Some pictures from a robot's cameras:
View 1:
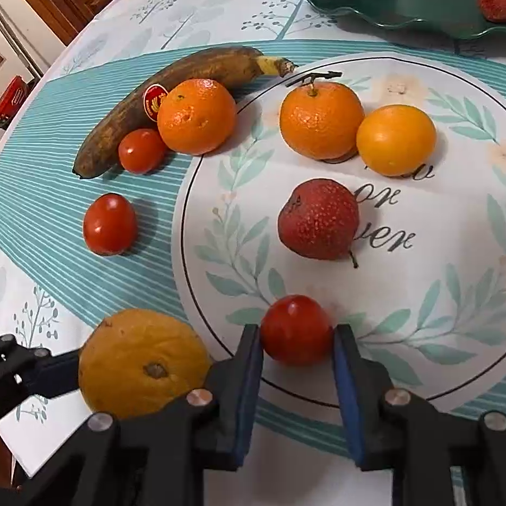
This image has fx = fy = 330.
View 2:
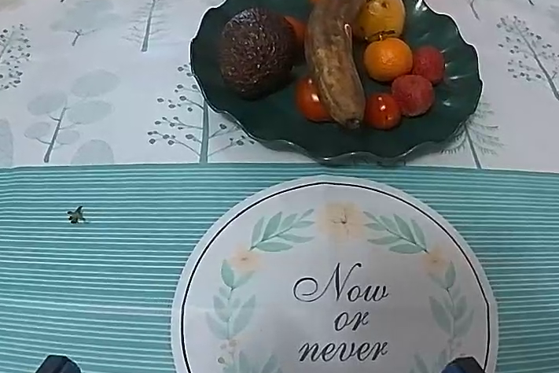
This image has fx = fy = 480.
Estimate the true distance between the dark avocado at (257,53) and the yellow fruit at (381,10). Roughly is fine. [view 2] 0.13 meters.
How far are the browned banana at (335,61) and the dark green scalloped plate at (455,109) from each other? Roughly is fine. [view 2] 0.11 meters.
